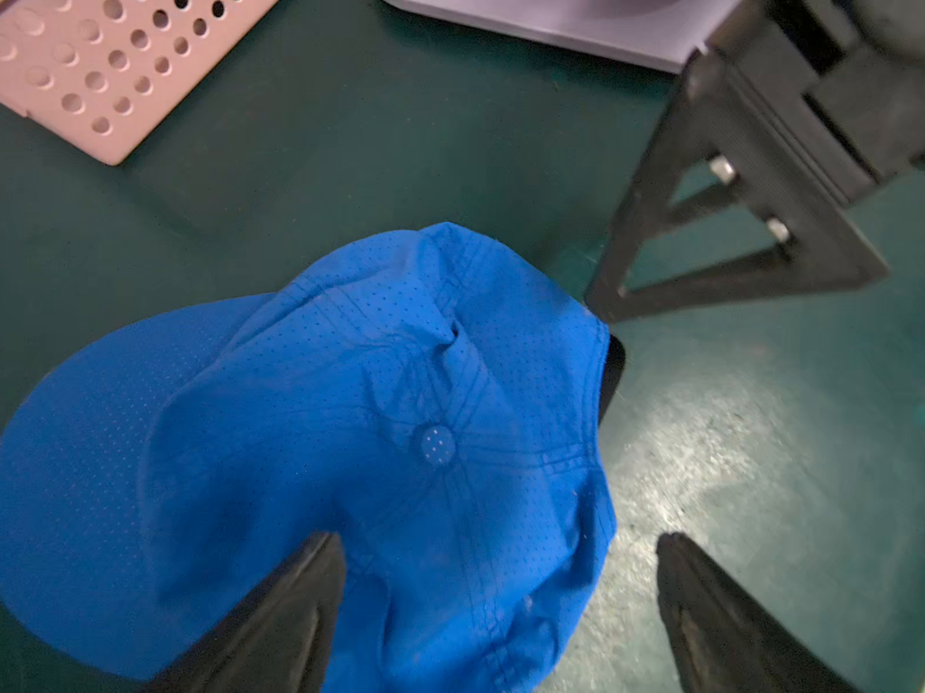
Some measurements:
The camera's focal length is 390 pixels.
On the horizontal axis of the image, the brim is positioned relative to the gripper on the left.
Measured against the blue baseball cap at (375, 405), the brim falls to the left in the image.
